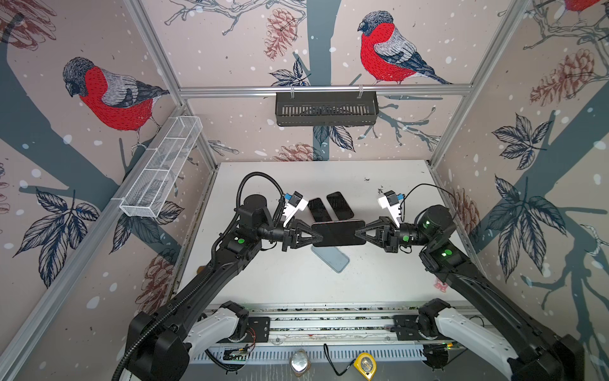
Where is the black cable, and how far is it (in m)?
(326, 352), 0.707 m
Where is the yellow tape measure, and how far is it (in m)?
(365, 363), 0.671 m
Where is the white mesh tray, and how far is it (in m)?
(149, 192), 0.726 m
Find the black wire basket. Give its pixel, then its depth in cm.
(330, 109), 107.9 cm
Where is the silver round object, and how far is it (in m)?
(300, 361), 0.603 m
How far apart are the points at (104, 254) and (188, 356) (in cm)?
42.5
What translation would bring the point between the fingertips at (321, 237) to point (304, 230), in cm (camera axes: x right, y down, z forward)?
-4.8, -2.4, -2.1
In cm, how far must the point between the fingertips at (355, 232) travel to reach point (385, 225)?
8.1
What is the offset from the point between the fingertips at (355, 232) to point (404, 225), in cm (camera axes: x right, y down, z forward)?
12.6, -2.2, -1.5
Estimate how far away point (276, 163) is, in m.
1.261
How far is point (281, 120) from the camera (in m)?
0.925
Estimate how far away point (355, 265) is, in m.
0.894
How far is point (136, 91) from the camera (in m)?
0.758
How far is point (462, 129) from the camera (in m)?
1.037
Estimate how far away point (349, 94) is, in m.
0.937
